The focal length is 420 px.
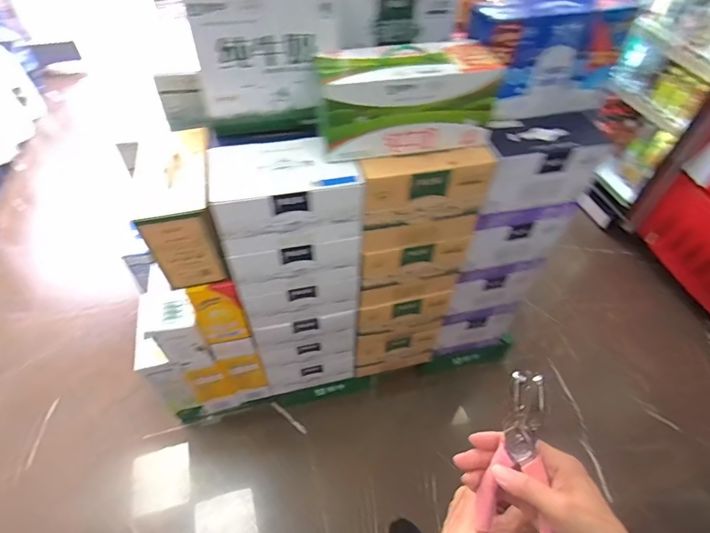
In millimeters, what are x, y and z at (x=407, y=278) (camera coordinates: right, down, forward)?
(131, 31, 1037)

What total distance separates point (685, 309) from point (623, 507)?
0.755m

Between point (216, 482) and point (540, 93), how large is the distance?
1.353 meters

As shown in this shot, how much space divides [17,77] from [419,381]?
8.176ft

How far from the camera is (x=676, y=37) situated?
1443mm

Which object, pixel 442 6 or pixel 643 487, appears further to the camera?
pixel 643 487

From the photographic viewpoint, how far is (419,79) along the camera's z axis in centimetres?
70.9

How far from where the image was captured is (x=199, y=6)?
655mm

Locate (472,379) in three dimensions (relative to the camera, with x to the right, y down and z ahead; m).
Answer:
(0.424, 0.407, 1.506)

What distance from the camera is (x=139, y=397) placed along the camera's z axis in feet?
4.537

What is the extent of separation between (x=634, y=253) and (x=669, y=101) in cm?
58.7

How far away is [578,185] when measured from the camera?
946 mm

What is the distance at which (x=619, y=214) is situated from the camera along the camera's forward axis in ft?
5.892

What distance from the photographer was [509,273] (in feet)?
3.718

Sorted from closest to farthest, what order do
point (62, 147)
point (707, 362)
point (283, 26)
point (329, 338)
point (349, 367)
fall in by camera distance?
point (283, 26) → point (329, 338) → point (349, 367) → point (707, 362) → point (62, 147)

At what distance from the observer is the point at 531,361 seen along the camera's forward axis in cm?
151.0

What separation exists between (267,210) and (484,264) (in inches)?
23.21

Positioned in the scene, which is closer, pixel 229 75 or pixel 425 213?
pixel 229 75

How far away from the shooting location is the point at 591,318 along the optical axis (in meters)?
1.576

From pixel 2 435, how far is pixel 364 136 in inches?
59.26

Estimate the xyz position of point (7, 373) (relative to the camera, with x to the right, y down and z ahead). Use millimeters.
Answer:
(-1217, 374, 1460)

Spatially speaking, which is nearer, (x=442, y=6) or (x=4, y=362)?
(x=442, y=6)

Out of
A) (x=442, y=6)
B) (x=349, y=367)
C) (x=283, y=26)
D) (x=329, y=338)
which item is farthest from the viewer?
(x=349, y=367)
